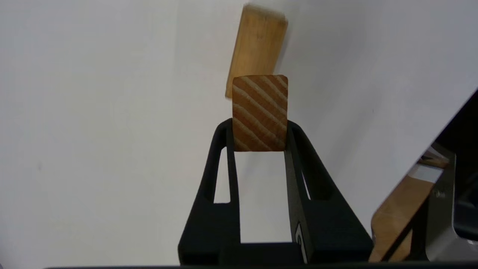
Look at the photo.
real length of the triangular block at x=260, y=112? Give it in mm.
35
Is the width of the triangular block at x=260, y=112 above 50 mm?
no
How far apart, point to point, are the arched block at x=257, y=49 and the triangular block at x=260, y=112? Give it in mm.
66
